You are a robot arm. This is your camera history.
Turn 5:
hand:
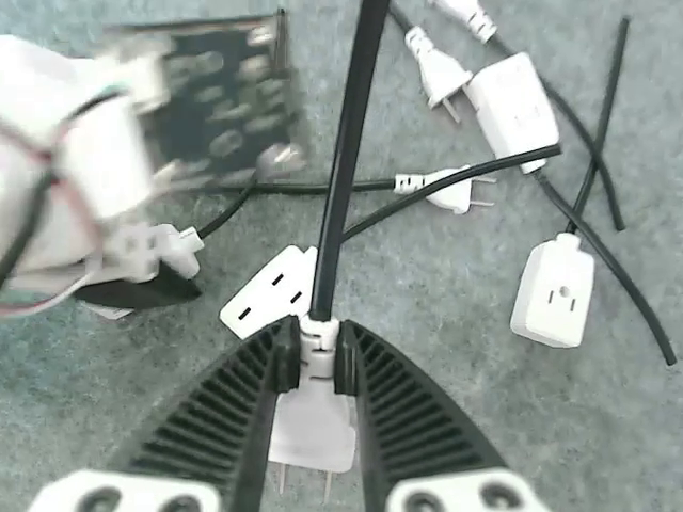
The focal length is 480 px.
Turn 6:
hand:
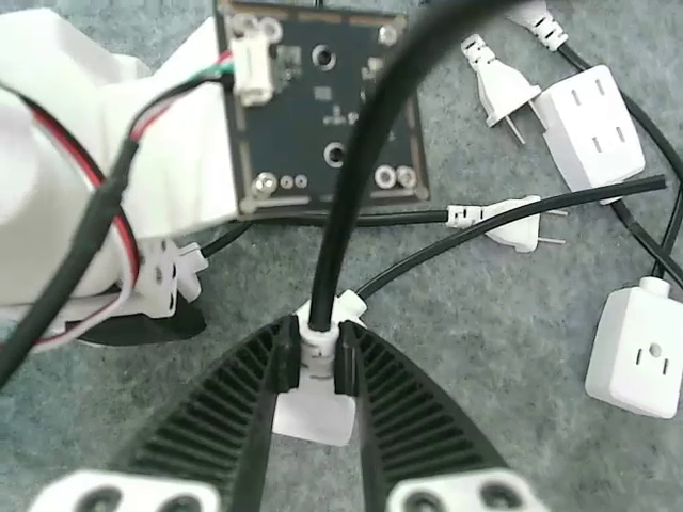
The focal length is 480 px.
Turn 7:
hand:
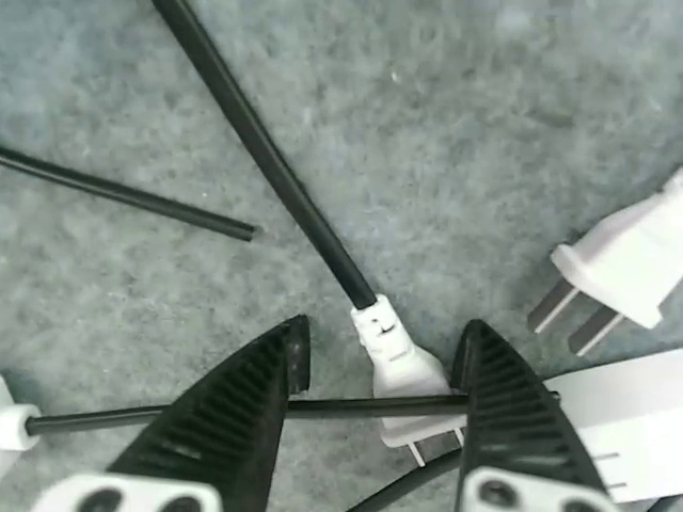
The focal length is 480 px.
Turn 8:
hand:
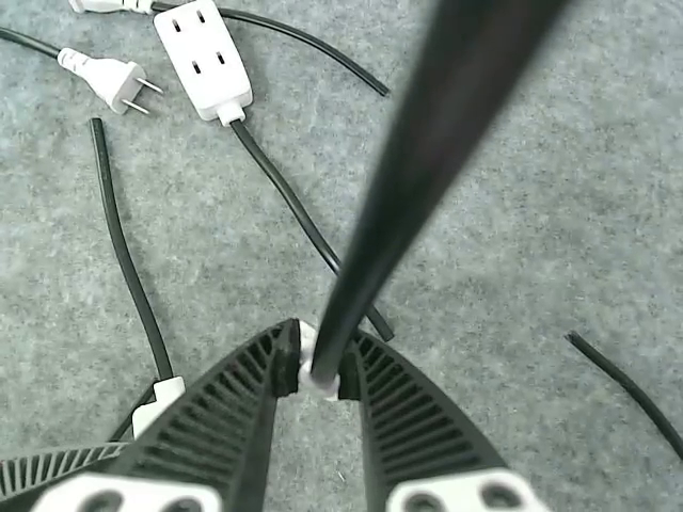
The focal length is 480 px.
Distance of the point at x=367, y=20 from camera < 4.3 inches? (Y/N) N
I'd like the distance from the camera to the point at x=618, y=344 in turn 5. That's 10.4 inches.
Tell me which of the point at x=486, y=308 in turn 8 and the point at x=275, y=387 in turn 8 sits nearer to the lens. Looks like the point at x=275, y=387 in turn 8.
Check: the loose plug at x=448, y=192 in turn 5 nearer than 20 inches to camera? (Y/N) Y
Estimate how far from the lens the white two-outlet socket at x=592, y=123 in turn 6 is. I'd say 7.9 inches.
